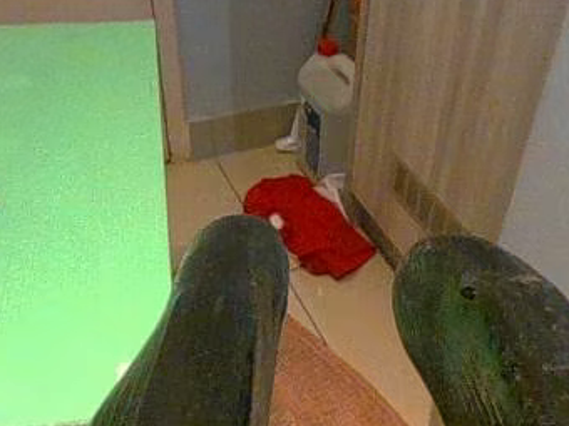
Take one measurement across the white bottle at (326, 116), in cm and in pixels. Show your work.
Physical size: about 23.7 cm
Edges: (326, 39), (326, 176)
Size in the image = 176 - 39 = 137 px
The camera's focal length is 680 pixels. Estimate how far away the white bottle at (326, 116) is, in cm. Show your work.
Depth = focal length * physical size / size in the image = 680 * 23.7 / 137 = 117.6 cm
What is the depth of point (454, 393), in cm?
8.2
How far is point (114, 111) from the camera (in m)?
0.501
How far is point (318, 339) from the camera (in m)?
1.002
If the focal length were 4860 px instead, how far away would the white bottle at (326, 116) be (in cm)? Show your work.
Depth = focal length * physical size / size in the image = 4860 * 23.7 / 137 = 840.7 cm
